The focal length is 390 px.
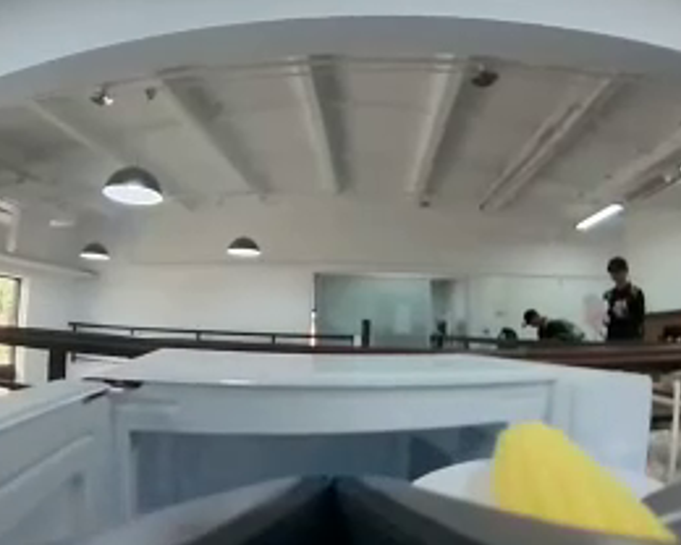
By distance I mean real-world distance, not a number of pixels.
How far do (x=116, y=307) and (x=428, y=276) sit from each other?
12.783 ft

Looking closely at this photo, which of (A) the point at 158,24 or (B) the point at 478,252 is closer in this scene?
(A) the point at 158,24

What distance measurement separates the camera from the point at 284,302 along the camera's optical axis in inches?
179.70

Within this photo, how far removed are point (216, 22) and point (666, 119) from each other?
13.084 feet

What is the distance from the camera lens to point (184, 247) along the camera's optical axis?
4.659 m

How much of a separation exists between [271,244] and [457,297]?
7.620ft

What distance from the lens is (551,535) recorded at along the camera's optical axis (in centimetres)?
6.2

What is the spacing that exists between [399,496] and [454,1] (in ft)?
5.212

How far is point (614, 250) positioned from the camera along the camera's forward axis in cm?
460.0

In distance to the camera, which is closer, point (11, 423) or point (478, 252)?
point (11, 423)

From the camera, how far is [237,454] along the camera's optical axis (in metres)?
0.474

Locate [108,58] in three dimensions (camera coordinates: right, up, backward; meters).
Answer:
(-0.972, 0.920, -1.407)

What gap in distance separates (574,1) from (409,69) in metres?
1.916

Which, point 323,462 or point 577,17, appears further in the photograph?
point 577,17

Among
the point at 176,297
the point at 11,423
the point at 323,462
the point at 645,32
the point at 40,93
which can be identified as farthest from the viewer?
the point at 176,297

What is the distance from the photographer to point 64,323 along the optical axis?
451.6 cm

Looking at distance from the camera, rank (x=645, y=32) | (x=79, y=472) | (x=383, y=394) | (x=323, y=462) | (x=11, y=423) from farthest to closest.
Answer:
(x=645, y=32) → (x=323, y=462) → (x=383, y=394) → (x=79, y=472) → (x=11, y=423)

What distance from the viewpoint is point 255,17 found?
50.19 inches

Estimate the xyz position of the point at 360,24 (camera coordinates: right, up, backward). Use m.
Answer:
(0.079, 0.894, -1.298)

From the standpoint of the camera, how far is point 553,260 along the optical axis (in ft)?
15.171

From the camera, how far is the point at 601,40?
124.1 centimetres

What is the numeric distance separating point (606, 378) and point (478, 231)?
185.09 inches

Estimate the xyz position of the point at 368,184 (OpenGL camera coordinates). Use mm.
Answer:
(338, 1066, -4728)
